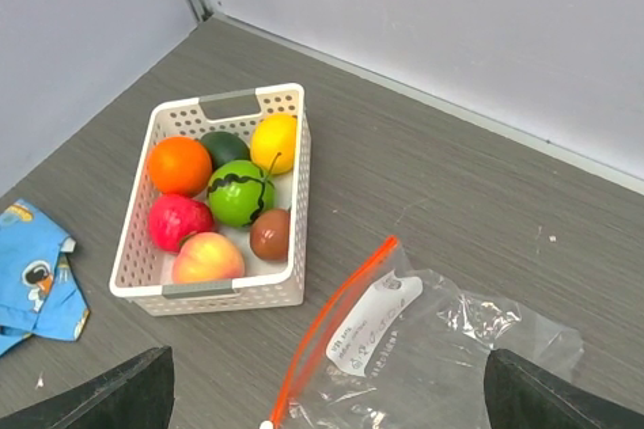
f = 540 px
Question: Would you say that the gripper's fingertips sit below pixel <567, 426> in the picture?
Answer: no

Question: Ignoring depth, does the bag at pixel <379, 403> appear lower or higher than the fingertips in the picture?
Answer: lower

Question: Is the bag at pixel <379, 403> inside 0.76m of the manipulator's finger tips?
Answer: yes

